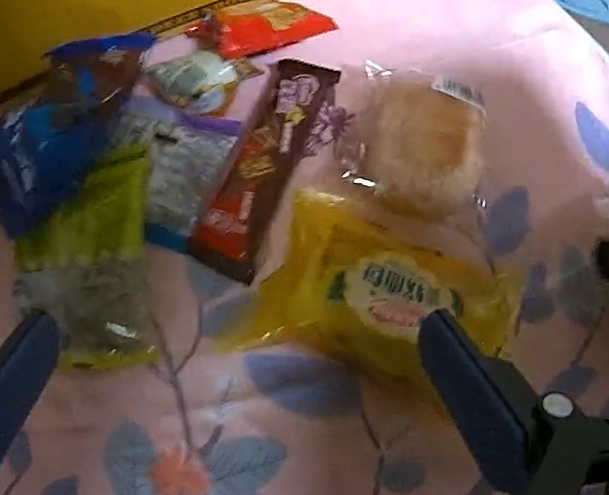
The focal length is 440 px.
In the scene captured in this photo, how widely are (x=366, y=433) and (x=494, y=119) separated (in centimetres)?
18.4

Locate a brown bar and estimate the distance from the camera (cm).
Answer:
(266, 168), 20.6 cm

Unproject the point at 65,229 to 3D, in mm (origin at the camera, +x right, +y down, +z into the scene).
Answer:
(-109, -6, 182)

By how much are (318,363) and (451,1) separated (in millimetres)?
263

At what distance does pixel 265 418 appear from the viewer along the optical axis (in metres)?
0.177

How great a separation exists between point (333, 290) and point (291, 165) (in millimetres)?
79

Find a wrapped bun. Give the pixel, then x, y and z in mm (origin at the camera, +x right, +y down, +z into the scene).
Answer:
(424, 145), at (54, -44, 188)

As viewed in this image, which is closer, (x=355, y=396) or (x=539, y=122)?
(x=355, y=396)

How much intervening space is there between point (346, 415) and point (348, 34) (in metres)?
0.221

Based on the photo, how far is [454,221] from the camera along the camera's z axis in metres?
0.213

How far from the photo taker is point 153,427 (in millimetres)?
173

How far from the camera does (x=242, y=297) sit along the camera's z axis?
197 millimetres

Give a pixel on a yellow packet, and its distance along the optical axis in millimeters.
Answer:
(381, 290), 156 millimeters

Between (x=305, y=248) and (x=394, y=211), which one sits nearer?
(x=305, y=248)

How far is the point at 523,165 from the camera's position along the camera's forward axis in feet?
0.740

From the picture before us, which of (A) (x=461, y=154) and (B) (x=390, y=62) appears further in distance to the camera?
(B) (x=390, y=62)

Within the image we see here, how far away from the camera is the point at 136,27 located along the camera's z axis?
0.230m

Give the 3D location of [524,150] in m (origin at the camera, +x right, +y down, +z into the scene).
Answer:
(0.130, -0.051, 0.230)

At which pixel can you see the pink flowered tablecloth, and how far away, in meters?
(208,491), 0.164 meters

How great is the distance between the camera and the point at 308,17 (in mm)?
214

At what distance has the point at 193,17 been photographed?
0.244 metres
